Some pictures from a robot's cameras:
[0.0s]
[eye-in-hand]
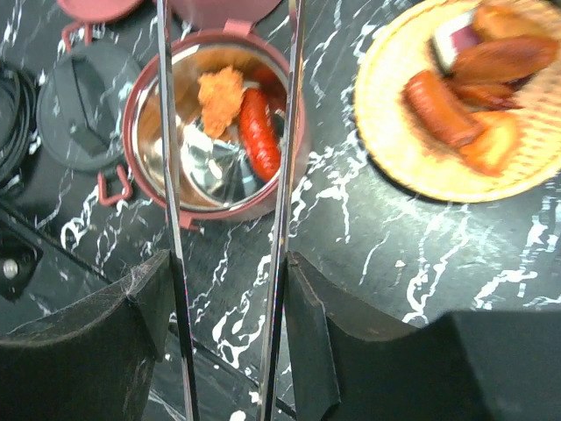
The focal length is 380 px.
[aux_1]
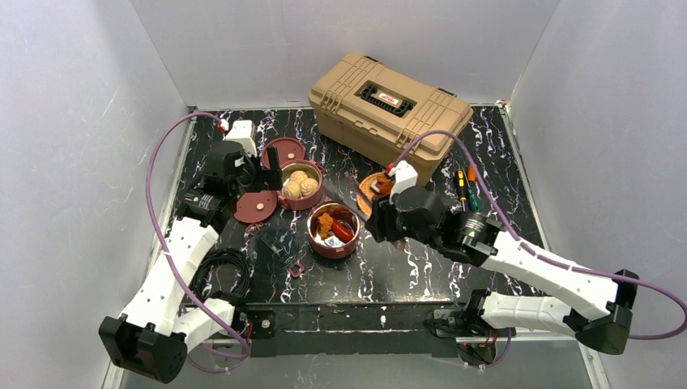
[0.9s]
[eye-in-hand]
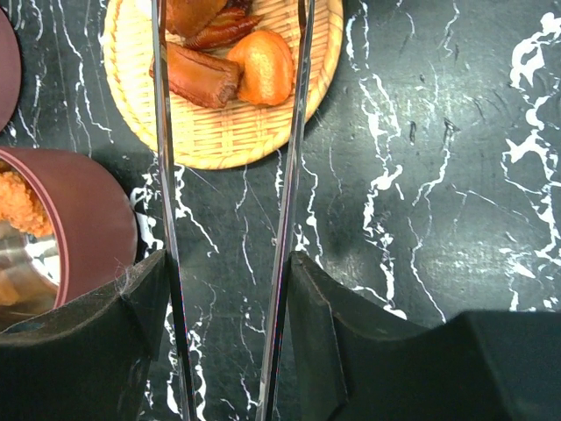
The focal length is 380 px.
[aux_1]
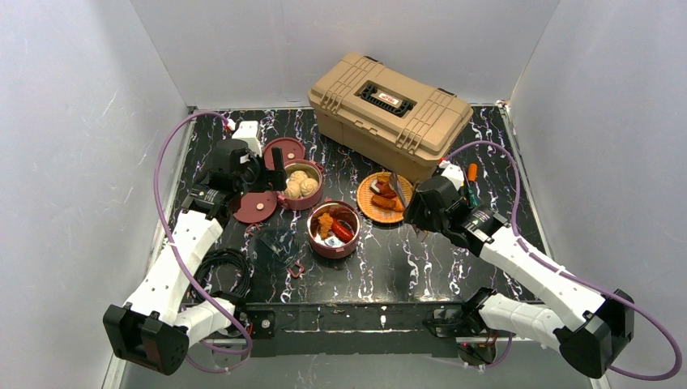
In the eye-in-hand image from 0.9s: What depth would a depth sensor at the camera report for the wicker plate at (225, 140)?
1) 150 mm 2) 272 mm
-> 2
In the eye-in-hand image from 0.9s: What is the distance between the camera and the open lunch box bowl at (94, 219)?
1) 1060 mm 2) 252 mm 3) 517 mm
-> 2
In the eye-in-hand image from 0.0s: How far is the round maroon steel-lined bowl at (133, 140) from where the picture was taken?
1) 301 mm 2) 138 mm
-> 1
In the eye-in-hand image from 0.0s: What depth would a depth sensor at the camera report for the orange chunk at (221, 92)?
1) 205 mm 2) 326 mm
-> 2
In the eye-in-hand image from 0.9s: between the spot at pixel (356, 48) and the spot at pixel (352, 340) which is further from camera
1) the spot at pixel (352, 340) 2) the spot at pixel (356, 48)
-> 2
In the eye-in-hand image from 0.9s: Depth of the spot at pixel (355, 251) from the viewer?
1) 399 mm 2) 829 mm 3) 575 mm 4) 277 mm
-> 4
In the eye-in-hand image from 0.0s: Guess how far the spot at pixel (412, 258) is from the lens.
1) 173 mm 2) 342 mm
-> 2
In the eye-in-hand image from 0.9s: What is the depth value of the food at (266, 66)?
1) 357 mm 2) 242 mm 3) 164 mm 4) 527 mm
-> 2
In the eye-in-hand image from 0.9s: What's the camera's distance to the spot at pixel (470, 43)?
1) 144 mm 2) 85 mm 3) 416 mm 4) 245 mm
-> 4
